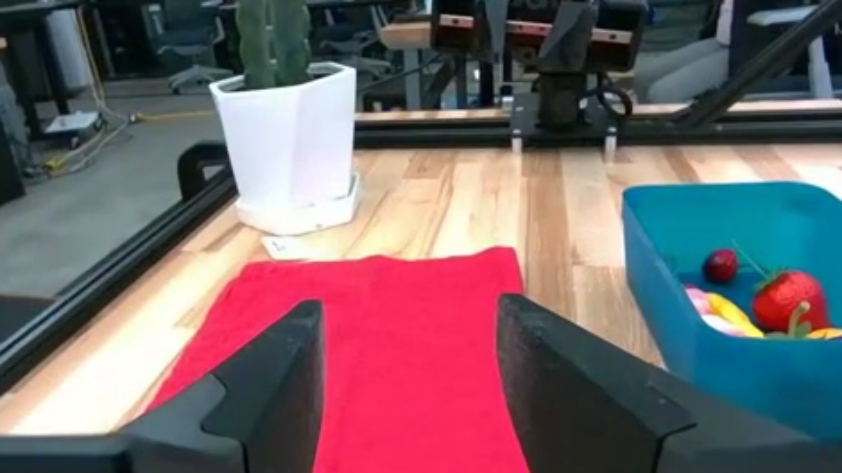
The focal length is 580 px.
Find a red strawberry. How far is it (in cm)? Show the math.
Pixel: (790, 289)
Edges: (782, 273), (792, 322)
Apparent span = sqrt((792 - 782)^2 + (322 - 273)^2) = 50 px
Physical span: about 2.9 cm
Distance from the camera = focal length * physical span / apparent span = 580 * 2.9 / 50 = 33.6 cm
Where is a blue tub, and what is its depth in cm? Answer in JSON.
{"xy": [835, 387], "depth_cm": 25.5}
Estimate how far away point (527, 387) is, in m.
0.09
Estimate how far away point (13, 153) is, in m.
3.25
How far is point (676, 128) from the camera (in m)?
0.69
